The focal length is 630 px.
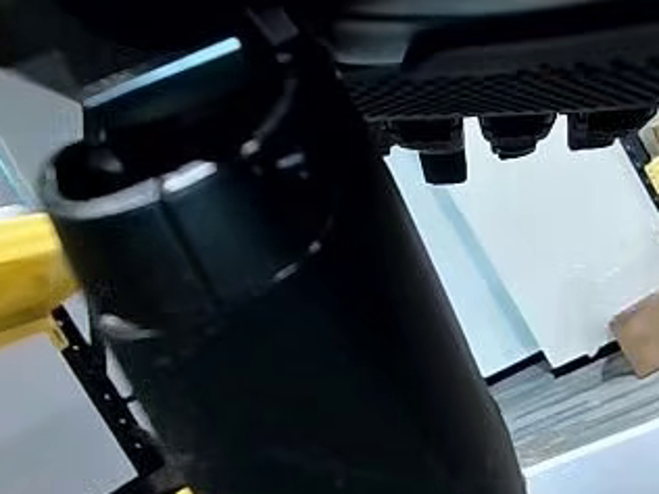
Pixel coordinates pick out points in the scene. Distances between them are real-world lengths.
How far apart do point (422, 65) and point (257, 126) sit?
0.017 metres

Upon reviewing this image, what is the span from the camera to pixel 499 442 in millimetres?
72

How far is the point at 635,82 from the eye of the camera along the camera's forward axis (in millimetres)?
66

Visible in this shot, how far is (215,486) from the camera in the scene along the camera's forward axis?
0.211 feet

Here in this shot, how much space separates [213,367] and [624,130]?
0.076m

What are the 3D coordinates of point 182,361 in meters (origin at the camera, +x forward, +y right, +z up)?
(0.057, -0.012, -0.010)

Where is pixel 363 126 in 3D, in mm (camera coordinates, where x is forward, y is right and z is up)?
(62, 4, 12)

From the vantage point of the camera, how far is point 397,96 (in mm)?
69

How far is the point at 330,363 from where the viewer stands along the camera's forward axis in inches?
2.26

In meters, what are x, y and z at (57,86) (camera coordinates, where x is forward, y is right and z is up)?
(0.063, -0.024, 0.014)

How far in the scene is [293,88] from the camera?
0.179 feet

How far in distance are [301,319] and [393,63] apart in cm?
2.5

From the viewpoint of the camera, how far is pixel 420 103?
2.82 inches

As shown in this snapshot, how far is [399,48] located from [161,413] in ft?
0.131

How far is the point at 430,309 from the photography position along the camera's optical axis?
2.52 inches

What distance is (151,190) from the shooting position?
0.052m
